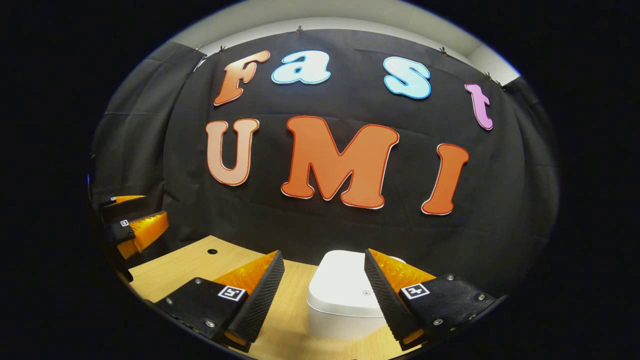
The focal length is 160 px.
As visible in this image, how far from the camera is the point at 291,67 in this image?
425mm

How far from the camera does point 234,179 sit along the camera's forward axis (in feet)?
1.870

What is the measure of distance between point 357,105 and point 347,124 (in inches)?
3.11

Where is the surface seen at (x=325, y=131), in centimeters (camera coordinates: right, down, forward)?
(1.3, -18.3, 46.0)

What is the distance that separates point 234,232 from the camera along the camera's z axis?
67.5 centimetres

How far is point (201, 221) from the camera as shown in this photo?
2.174 feet

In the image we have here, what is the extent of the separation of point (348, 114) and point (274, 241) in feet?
2.054

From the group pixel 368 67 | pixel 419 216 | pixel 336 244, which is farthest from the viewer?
pixel 336 244

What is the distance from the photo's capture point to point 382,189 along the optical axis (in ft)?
1.612

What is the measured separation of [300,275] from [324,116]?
0.684m

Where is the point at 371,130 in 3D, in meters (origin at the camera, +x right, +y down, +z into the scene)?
(0.152, -0.187, 0.441)

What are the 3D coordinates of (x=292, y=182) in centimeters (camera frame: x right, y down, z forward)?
(-9.5, -0.9, 52.6)

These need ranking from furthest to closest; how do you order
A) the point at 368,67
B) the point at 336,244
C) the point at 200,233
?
the point at 200,233 → the point at 336,244 → the point at 368,67

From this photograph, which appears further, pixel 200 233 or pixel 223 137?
pixel 200 233

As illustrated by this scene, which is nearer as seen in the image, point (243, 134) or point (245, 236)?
point (243, 134)

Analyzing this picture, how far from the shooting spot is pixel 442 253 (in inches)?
20.52

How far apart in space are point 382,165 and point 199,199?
847 millimetres

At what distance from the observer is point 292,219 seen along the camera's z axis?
1.894 ft

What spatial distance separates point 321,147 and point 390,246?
0.497 metres

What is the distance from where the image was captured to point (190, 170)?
1.951 feet

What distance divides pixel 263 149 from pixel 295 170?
0.142 meters

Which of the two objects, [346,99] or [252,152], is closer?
[346,99]

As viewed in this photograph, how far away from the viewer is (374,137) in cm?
44.5
